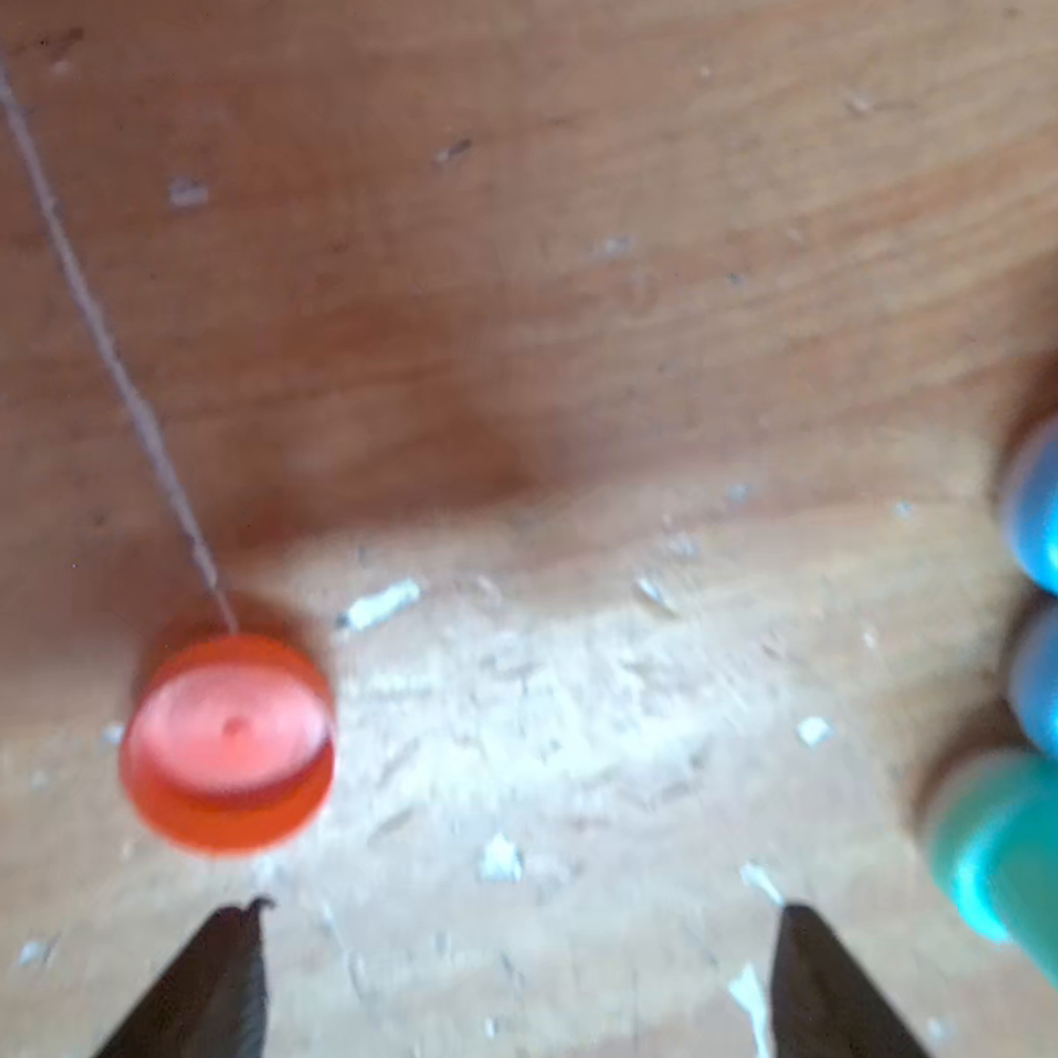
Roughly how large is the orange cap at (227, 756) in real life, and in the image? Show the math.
Actual span ≈ 2.8 cm
Endpoints: (227, 635), (227, 854)
Apparent span = 854 − 635 = 219 px
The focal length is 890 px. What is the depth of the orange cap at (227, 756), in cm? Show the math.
Depth = focal length × actual span / apparent span = 890 × 2.8 / 219 = 11.4 cm
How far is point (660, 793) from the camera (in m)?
0.133
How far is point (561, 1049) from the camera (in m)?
0.143
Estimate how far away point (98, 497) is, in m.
0.107
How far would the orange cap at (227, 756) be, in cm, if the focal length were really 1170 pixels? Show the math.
Depth = focal length × actual span / apparent span = 1170 × 2.8 / 219 = 15.0 cm
